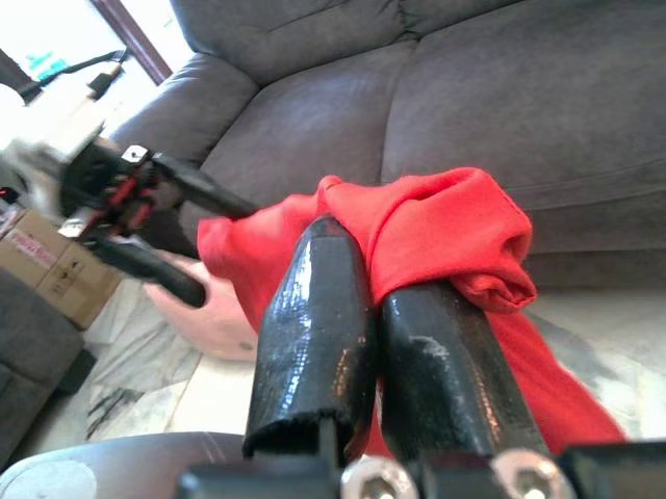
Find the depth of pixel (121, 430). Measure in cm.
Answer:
115.0
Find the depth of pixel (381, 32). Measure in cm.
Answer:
97.4
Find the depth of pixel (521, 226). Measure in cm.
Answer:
6.8
